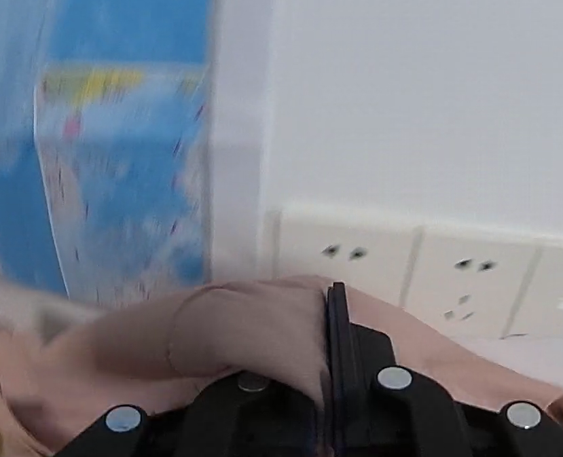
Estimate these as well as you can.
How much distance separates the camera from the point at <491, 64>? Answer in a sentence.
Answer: Along the camera's viewing axis, the point at <491, 64> is 17.0 centimetres out.
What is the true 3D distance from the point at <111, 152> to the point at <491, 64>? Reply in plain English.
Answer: Straight-line distance, the point at <111, 152> to the point at <491, 64>: 21.3 centimetres.
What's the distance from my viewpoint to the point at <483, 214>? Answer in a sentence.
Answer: The camera's distance to the point at <483, 214> comes out to 20.6 centimetres.
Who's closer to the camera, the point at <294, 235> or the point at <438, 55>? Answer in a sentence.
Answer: Weighing the point at <294, 235> against the point at <438, 55> for camera distance, the nearer is the point at <438, 55>.
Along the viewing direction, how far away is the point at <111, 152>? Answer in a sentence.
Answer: Judging by eye, the point at <111, 152> is 23.1 centimetres from the camera.
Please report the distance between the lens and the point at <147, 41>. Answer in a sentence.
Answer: The point at <147, 41> appears at a camera distance of 19.5 centimetres.
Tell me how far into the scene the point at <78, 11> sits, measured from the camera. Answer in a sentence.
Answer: The z-distance from the camera to the point at <78, 11> is 19.4 centimetres.
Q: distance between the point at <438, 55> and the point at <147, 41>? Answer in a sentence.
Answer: From the point at <438, 55> to the point at <147, 41> it is 14.7 centimetres.
